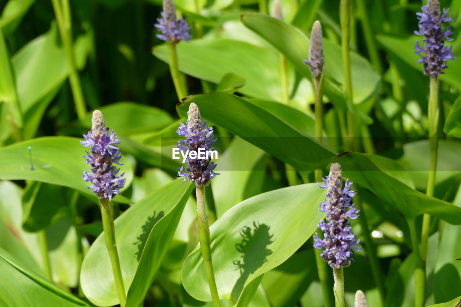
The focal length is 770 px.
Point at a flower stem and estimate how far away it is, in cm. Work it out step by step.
Position in the image: (433, 158)
Edges: (425, 262), (436, 78)
Apparent span = √((436 - 425)² + (262 - 78)²) = 184 px
Physical span ≈ 18.1 cm
Distance = focal length × physical span / apparent span = 770 × 18.1 / 184 = 75.7 cm
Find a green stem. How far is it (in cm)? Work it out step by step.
Position in the image: (206, 244)
Edges: (197, 186), (215, 306)
Apparent span = √((215 - 197)² + (306 - 186)²) = 121 px
Physical span ≈ 10.3 cm
Distance = focal length × physical span / apparent span = 770 × 10.3 / 121 = 65.5 cm
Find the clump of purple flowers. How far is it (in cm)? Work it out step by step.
Position in the image: (337, 220)
Edges: (337, 163), (337, 268)
Apparent span = 268 - 163 = 105 px
Physical span ≈ 8.3 cm
Distance = focal length × physical span / apparent span = 770 × 8.3 / 105 = 60.9 cm
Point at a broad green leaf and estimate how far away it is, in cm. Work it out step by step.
Position in the image: (261, 130)
Edges: (190, 96), (329, 162)
Apparent span = √((329 - 190)² + (162 - 96)²) = 154 px
Physical span ≈ 14.6 cm
Distance = focal length × physical span / apparent span = 770 × 14.6 / 154 = 73.0 cm
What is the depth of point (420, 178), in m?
0.95
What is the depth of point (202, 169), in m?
0.63
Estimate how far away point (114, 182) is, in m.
0.65
